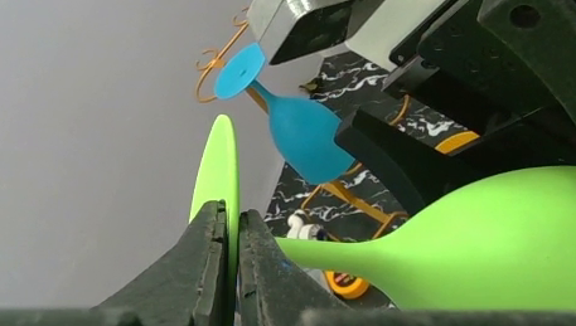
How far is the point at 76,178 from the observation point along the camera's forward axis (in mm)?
701

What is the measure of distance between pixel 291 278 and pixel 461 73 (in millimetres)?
129

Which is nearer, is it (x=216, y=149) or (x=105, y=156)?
(x=216, y=149)

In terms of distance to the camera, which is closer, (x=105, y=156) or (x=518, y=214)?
(x=518, y=214)

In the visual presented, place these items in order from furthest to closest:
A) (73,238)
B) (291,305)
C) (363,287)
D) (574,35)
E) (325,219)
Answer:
(325,219)
(363,287)
(73,238)
(574,35)
(291,305)

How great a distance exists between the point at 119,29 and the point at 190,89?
0.15 meters

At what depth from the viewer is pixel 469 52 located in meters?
0.19

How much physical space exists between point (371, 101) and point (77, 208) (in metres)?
0.53

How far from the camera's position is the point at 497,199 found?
17.0 cm

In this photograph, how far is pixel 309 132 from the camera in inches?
24.32

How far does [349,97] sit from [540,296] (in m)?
0.88

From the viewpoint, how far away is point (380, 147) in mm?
234

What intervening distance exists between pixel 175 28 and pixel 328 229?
15.76 inches

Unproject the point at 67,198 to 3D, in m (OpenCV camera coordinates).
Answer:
(-0.288, 0.046, 0.690)

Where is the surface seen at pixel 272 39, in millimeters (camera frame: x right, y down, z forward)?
(-6, -46, 204)

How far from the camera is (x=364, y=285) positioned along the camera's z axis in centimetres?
73.5

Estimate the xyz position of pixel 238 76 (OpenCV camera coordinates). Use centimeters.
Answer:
(-5.4, -9.4, 58.7)

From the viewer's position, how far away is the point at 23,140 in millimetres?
652

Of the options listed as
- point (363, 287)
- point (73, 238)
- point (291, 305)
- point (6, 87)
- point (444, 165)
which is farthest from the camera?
point (363, 287)

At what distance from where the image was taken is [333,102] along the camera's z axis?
1041 mm

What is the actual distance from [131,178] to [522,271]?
0.68m

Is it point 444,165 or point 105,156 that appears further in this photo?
point 105,156

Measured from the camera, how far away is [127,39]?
2.586ft
